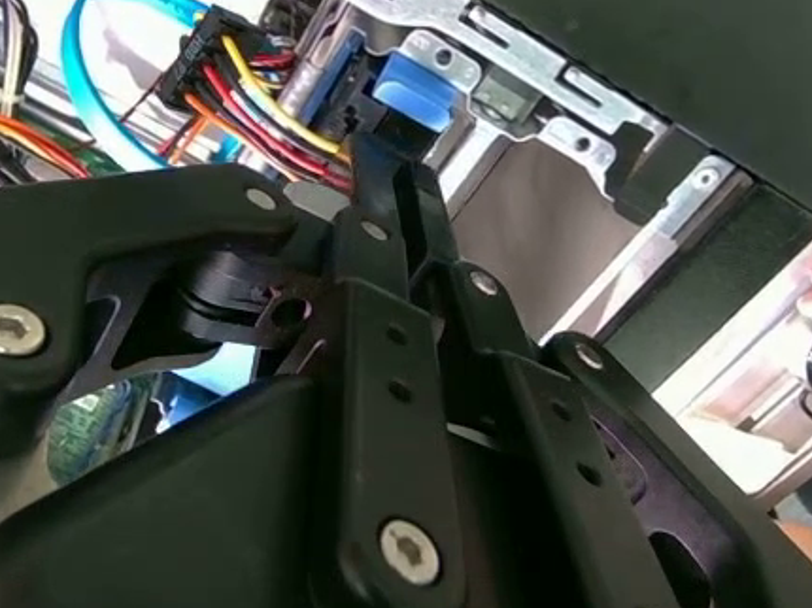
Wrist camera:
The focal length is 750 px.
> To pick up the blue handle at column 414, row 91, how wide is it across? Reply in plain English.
The true width of the blue handle at column 414, row 91 is 1.0 cm.
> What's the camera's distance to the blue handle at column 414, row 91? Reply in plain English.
Judging by eye, the blue handle at column 414, row 91 is 15.1 cm from the camera.
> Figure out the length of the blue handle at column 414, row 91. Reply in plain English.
Tip to tip, the blue handle at column 414, row 91 measures about 1.7 cm.
